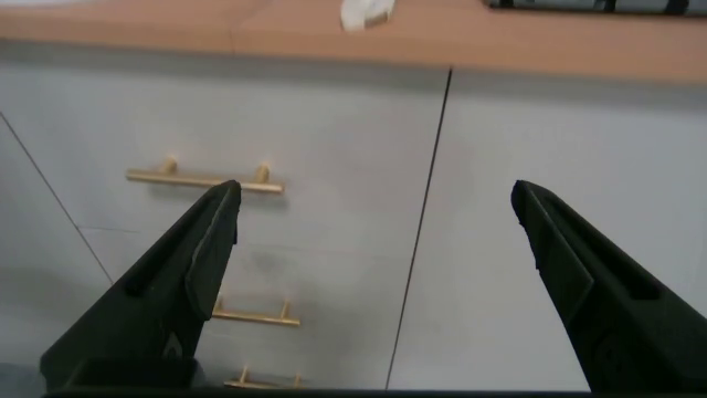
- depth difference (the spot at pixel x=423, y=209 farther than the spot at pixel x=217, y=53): 0.093 m
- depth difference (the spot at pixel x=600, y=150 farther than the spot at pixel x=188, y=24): 0.055 m
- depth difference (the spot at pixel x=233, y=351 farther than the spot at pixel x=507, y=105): 0.346 m
